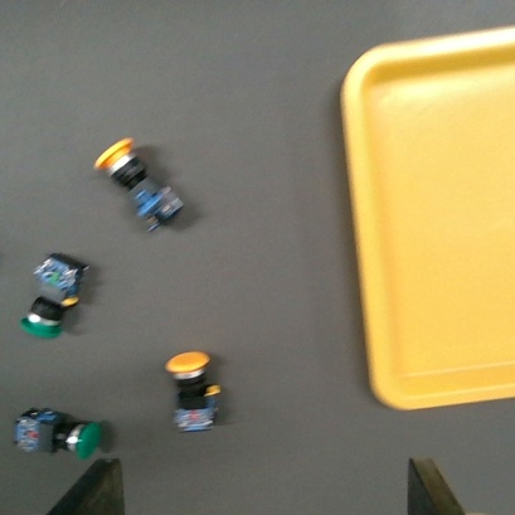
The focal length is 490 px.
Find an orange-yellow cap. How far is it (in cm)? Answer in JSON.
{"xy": [121, 147], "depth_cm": 42.8}
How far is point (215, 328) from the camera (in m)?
0.499
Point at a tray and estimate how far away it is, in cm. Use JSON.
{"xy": [501, 145], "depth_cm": 44.7}
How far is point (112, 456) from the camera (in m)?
0.537
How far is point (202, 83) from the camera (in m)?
0.442
